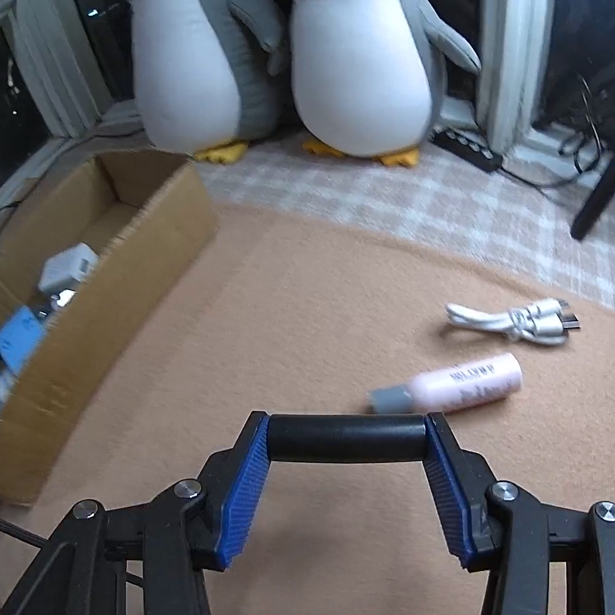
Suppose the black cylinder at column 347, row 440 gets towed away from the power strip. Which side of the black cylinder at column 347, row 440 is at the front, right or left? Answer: left
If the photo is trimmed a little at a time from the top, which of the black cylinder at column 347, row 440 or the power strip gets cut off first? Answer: the power strip
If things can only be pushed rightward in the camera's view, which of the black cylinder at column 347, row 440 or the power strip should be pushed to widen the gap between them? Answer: the power strip
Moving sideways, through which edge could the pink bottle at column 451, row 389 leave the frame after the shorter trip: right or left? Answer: right
